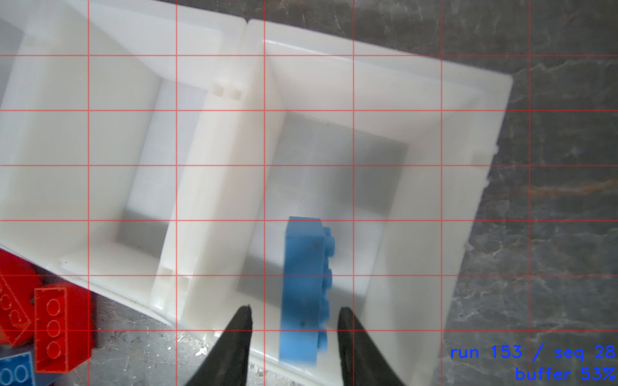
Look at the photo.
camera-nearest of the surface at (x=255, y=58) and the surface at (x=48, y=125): The surface at (x=255, y=58)
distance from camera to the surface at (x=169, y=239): 0.10 m
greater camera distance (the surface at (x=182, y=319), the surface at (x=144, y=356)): The surface at (x=144, y=356)
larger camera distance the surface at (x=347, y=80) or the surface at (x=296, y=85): The surface at (x=296, y=85)
